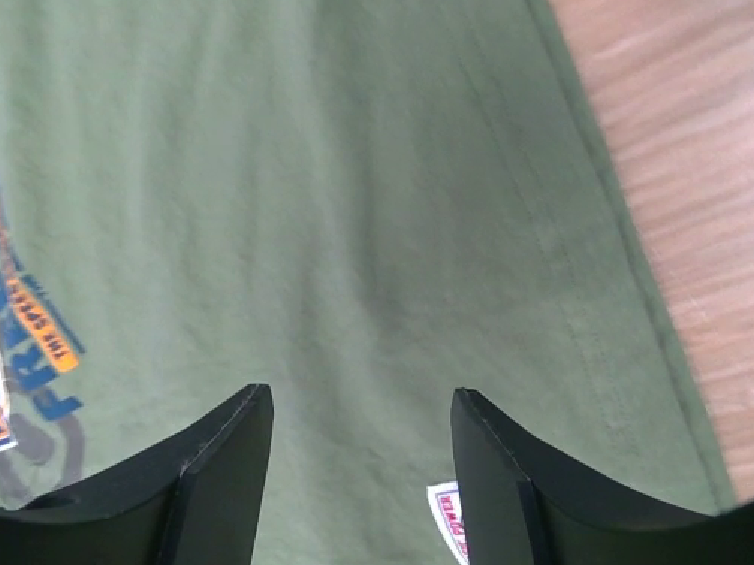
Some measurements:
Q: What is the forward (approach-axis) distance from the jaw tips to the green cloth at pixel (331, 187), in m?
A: 0.086 m
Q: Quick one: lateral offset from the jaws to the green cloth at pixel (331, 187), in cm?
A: left 1.1 cm
